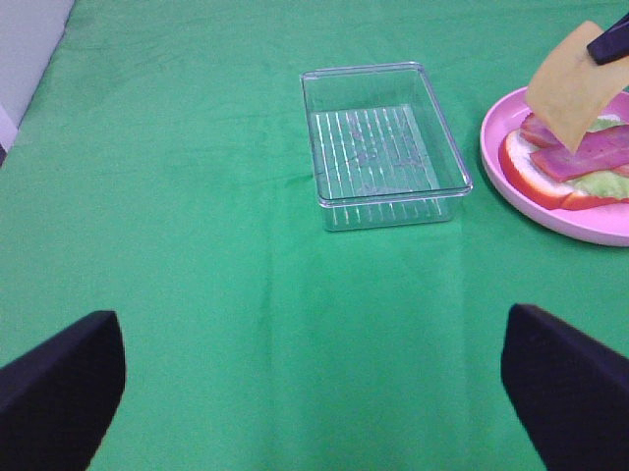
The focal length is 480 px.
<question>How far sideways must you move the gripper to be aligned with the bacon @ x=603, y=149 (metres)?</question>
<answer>Right 0.280 metres.</answer>
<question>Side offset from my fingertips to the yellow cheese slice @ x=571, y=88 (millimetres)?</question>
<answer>Right 210 millimetres.</answer>
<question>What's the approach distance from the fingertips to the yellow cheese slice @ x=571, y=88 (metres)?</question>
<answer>0.294 metres.</answer>
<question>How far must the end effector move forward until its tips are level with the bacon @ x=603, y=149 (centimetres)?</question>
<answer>34.7 centimetres.</answer>
